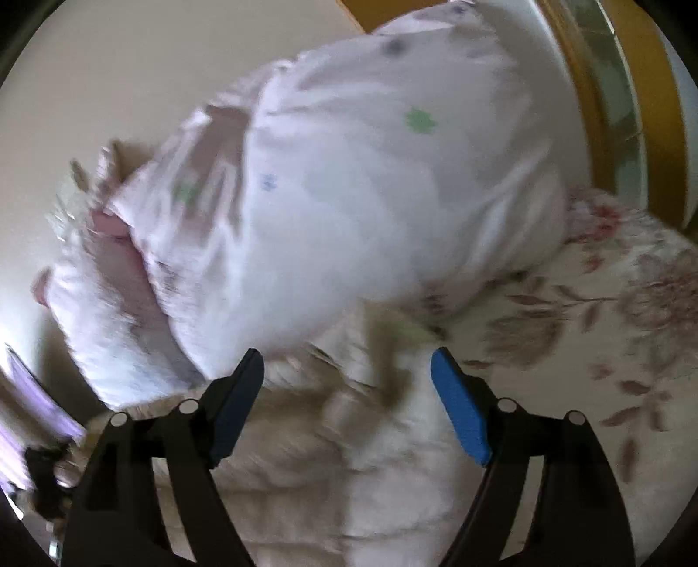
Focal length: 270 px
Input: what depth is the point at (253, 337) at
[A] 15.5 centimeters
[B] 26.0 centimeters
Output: B
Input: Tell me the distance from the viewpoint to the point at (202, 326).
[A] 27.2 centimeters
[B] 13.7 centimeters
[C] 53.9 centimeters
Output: A
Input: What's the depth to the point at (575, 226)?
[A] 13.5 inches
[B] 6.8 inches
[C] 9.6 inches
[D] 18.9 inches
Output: C
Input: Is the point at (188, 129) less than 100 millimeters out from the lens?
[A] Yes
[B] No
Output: B
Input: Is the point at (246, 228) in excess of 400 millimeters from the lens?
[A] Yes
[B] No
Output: B
